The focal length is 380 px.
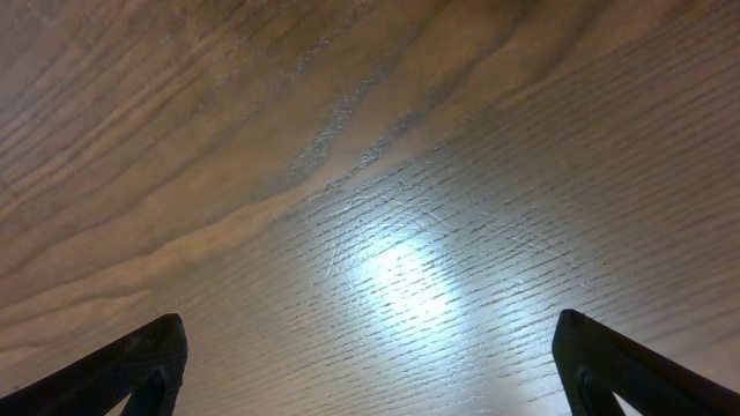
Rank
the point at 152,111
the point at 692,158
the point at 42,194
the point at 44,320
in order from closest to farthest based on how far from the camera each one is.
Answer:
the point at 692,158, the point at 152,111, the point at 42,194, the point at 44,320

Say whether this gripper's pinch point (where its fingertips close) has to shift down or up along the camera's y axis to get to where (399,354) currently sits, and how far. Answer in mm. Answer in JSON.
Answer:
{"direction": "down", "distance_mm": 50}

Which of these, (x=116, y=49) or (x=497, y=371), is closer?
(x=116, y=49)

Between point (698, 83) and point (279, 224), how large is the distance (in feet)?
0.621

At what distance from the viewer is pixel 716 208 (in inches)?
6.35

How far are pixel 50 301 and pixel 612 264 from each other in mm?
324

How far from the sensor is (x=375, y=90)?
161 millimetres

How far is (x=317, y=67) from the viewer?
0.160 metres

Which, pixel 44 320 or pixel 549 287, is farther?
pixel 44 320

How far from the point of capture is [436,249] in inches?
7.34

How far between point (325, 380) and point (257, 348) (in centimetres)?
4.7

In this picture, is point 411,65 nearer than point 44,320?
Yes

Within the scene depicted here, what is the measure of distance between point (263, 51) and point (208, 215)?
0.290 feet

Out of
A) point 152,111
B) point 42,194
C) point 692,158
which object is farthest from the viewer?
point 42,194

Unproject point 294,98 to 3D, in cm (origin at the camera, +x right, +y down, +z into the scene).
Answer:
(-3.2, -4.8, 16.7)

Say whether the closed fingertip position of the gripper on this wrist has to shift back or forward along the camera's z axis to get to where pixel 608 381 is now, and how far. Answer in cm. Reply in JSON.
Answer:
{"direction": "back", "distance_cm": 2.3}

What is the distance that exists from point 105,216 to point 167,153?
0.191ft

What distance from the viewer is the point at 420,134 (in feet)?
0.544

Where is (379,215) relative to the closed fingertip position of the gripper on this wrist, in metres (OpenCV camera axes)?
(0.007, -0.030, 0.089)

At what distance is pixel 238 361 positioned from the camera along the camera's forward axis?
23.4cm

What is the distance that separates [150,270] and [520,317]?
207mm

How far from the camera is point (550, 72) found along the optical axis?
0.150 m

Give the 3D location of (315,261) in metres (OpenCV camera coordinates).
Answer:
(-0.027, 0.029, 0.199)

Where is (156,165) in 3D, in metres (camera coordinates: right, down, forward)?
(-0.106, -0.021, 0.188)

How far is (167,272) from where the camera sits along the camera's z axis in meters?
0.214

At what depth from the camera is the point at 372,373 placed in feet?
0.736

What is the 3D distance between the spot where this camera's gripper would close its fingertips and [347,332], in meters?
0.125
